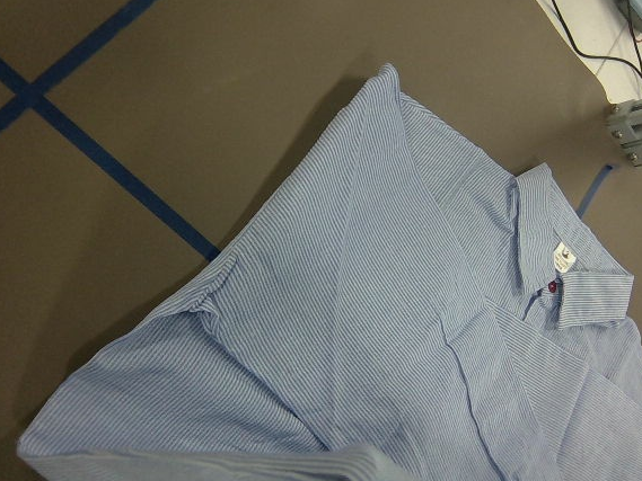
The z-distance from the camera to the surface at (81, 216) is 32 centimeters.
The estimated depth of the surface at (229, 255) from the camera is 35 centimeters.
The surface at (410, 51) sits 44 centimeters from the camera.
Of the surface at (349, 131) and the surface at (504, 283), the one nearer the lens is the surface at (349, 131).
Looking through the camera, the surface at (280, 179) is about 38 centimeters away.
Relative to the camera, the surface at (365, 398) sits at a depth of 39 centimeters.
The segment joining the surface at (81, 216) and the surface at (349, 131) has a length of 19 centimeters.
